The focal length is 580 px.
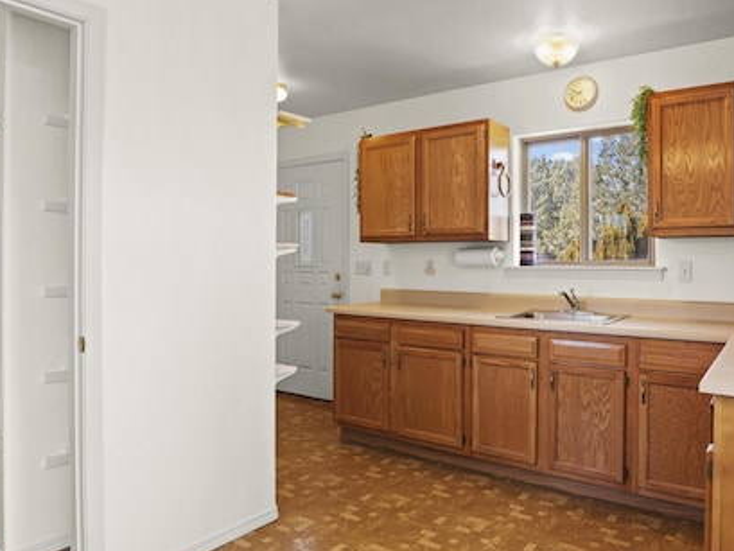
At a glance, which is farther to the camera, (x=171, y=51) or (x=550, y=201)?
(x=550, y=201)

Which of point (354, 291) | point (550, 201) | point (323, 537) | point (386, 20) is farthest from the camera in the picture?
point (354, 291)

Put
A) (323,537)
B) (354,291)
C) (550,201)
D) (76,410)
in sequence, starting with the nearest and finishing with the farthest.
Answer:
(76,410)
(323,537)
(550,201)
(354,291)

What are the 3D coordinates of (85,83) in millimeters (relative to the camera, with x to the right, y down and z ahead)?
(-938, -647, 2132)

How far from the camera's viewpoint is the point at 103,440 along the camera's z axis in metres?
2.17

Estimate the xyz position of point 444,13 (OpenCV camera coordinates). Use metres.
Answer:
(0.39, -1.28, 2.88)

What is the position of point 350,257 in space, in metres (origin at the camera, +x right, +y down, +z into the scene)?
(-0.11, -0.14, 4.76)

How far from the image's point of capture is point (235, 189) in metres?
2.62

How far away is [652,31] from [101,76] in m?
2.56

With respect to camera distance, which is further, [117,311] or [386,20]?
[386,20]

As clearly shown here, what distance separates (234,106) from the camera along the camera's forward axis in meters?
2.61

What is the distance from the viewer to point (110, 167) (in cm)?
219

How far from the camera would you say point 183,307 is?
242 centimetres

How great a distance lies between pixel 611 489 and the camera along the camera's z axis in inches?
108

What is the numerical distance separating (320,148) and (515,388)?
111 inches

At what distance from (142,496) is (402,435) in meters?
1.64

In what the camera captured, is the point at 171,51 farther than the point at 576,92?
No

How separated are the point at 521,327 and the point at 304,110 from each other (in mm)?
2697

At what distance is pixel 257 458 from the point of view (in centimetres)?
270

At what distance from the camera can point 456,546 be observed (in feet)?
7.89

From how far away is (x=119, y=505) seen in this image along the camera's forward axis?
2222 mm

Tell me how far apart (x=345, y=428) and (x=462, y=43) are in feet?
8.15

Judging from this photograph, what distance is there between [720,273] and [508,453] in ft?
4.92
